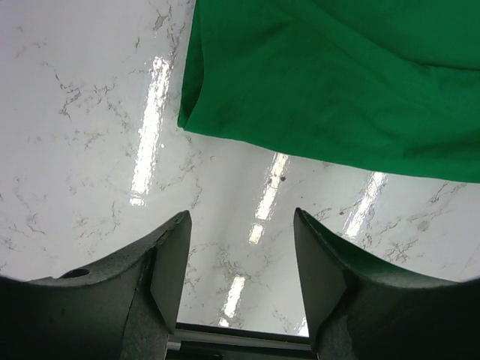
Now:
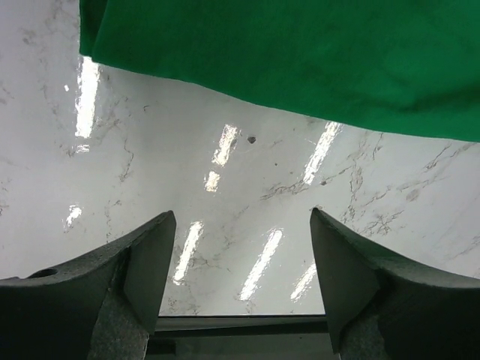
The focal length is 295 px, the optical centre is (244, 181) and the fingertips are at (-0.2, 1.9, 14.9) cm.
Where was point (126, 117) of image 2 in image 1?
[199, 164]
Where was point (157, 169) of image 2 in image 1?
[216, 199]
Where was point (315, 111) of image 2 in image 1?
[326, 157]
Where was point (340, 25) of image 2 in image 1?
[338, 101]
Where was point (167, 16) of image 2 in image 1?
[228, 103]
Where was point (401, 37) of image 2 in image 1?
[384, 106]
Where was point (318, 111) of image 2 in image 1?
[328, 157]
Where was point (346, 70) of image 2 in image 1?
[346, 129]
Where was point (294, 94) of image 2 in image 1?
[310, 146]
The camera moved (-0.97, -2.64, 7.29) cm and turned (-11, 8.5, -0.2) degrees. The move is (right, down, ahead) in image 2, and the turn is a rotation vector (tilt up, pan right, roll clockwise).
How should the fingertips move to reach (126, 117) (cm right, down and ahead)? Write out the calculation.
Match in image 1: (199, 164)
Lens distortion: small
Without the rotation = (199, 164) rotated by (11, -8.5, 0.2) degrees = (151, 104)
Parallax in x = 151 - 126 = 25 px
Pixels from centre = 151 - 244 = -93 px
Depth = (focal length × move right - pixels from centre × move ahead) / parallax = (295 × (-0.97) - (-93) × 7.29) / 25 = (-286.15 - (-677.97)) / 25 = 391.82 / 25 = 15.7 cm
Right of the camera = (x - centre x) × depth / focal length = (126 - 244) × 15.7 / 295 = -6.3 cm
Down from the camera = (y - centre y) × depth / focal length = (117 - 181) × 15.7 / 295 = -3.4 cm
Offset = (right, down, depth) - fingertips = (-6.3, -3.4, 15.7) - (-0.2, 1.9, 14.9) = (-6.1, -5.3, 0.8) cm
Would closing now pinch that exact spot? no
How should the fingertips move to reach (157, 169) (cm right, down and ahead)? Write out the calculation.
Match in image 1: (216, 199)
Lens distortion: small
Without the rotation = (216, 199) rotated by (11, -8.5, 0.2) degrees = (170, 142)
Parallax in y = 142 - 169 = -27 px
Pixels from centre = 142 - 181 = -39 px
Depth = (focal length × move down - pixels from centre × move ahead) / parallax = (295 × (-2.64) - (-39) × 7.29) / (-27) = (-778.8 - (-284.31)) / (-27) = -494.49 / (-27) = 18.3 cm
Right of the camera = (x - centre x) × depth / focal length = (157 - 244) × 18.3 / 295 = -5.4 cm
Down from the camera = (y - centre y) × depth / focal length = (169 - 181) × 18.3 / 295 = -0.7 cm
Offset = (right, down, depth) - fingertips = (-5.4, -0.7, 18.3) - (-0.2, 1.9, 14.9) = (-5.2, -2.6, 3.4) cm
Would closing now pinch that exact spot? no
